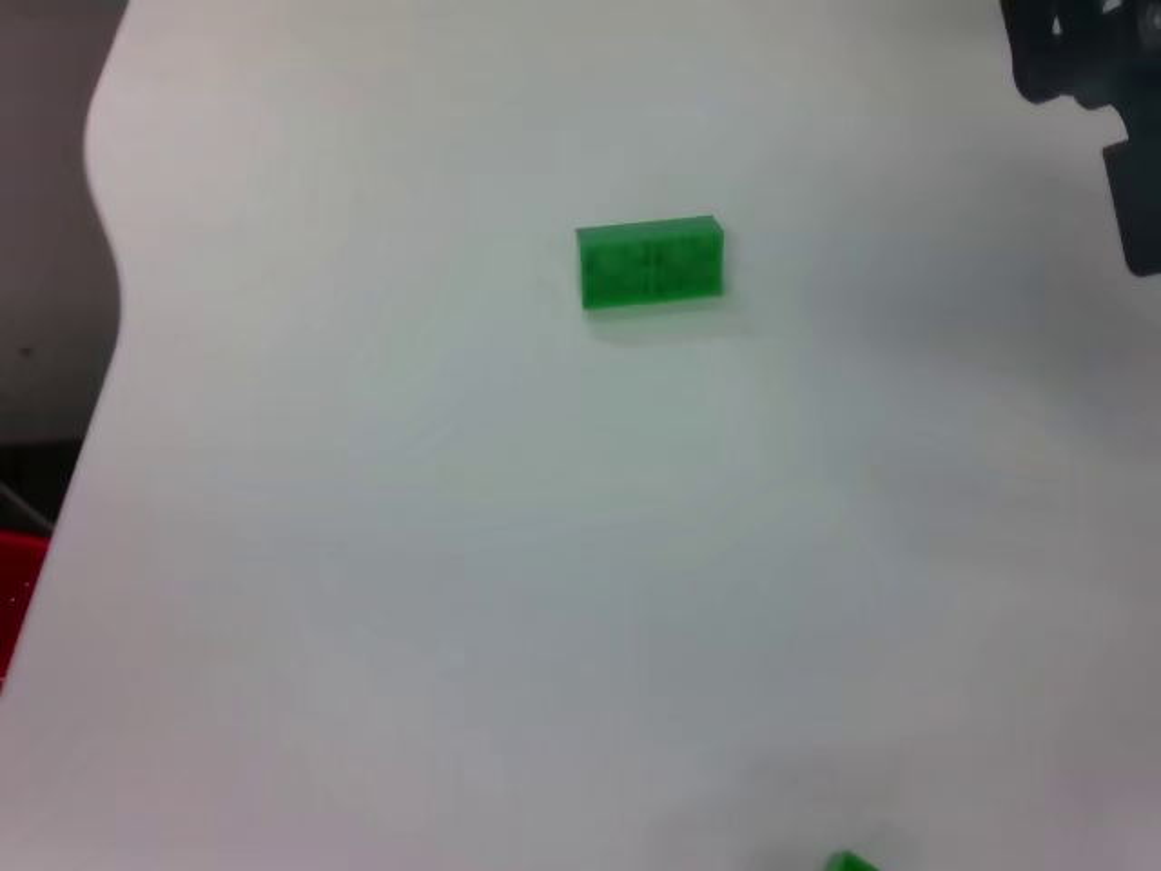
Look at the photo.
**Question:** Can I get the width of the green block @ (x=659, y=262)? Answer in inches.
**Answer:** roughly 0.7 in

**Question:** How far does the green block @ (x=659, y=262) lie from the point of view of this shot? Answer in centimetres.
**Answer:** roughly 23.9 cm

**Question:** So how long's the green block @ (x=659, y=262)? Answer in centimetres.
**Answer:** roughly 3.1 cm

